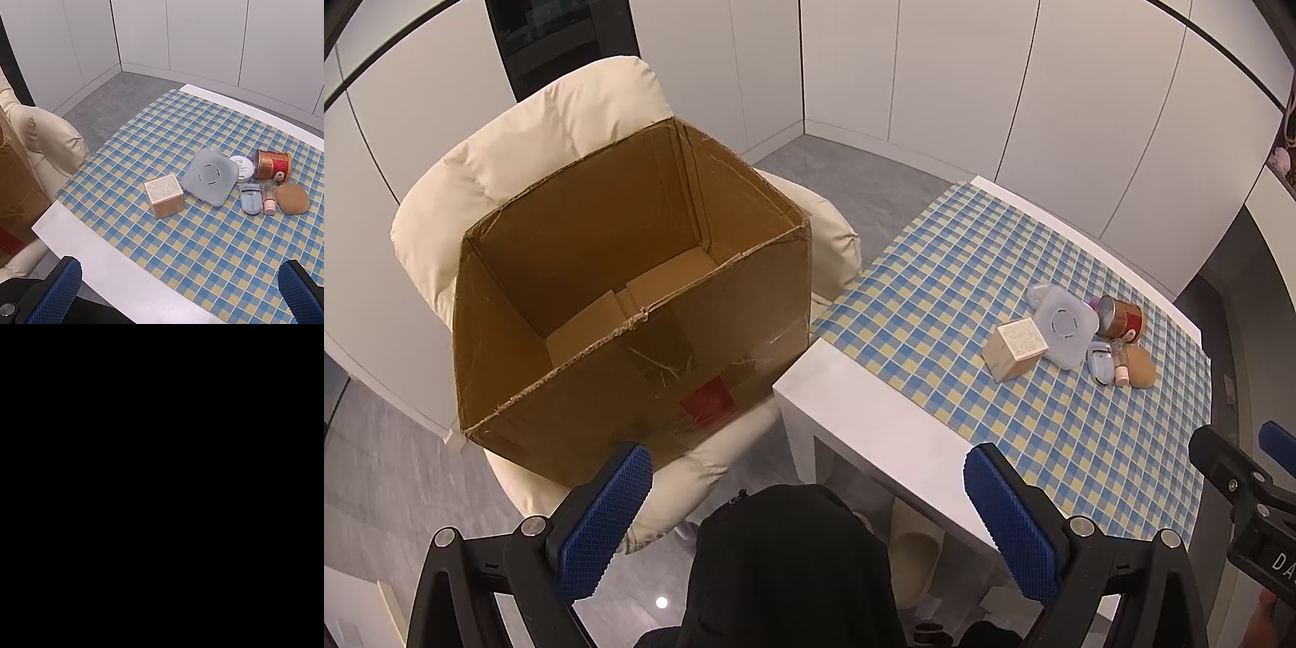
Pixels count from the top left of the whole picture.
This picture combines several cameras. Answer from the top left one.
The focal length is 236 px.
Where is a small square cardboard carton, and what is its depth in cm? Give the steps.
Position in the image: (164, 196)
Opposite edges: (159, 177), (172, 214)
Apparent size = √((172 − 159)² + (214 − 177)²) = 39 px
Actual size ≈ 6.2 cm
Distance from the camera = focal length × actual size / apparent size = 236 × 6.2 / 39 = 37.5 cm
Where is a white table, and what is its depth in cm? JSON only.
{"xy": [108, 268], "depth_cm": 33.3}
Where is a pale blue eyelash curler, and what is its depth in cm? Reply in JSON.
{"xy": [251, 200], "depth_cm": 37.9}
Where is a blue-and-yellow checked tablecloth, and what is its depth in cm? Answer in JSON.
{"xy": [215, 257], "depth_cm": 34.1}
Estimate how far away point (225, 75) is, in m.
1.236
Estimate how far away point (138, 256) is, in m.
0.345
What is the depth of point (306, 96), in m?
1.059
